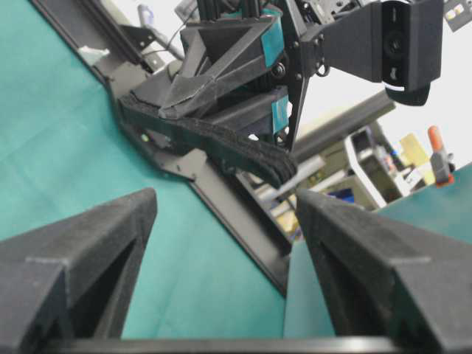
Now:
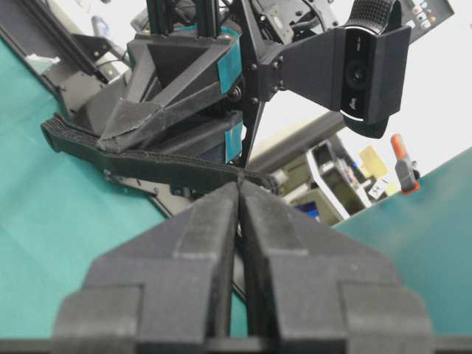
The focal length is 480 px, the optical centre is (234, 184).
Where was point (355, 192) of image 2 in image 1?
[393, 180]
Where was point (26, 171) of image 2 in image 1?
[78, 156]
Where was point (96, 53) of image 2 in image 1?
[142, 43]
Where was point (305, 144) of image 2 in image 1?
[344, 130]
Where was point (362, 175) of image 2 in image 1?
[401, 163]
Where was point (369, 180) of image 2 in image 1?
[408, 168]
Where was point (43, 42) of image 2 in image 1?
[94, 34]
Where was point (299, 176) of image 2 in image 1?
[336, 162]
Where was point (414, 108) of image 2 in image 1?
[458, 96]
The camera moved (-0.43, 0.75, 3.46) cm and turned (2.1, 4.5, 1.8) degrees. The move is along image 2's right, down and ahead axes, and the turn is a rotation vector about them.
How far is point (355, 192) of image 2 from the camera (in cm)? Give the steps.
Same point in image 1: (393, 180)
Lens distortion: small
Corrected for the turn = (393, 180) rotated by (-2.1, -4.5, -1.8) degrees = (352, 193)
Shift in x = 352 - 355 = -3 px, too small to triangulate
Depth by eye ~ 258.7 cm
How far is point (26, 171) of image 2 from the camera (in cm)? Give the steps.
Same point in image 1: (78, 156)
Lens distortion: small
Corrected for the turn = (78, 156) rotated by (-2.1, -4.5, -1.8) degrees = (35, 179)
Shift in x = 35 - 26 = 9 px, too small to triangulate
Depth by eye ~ 50.5 cm
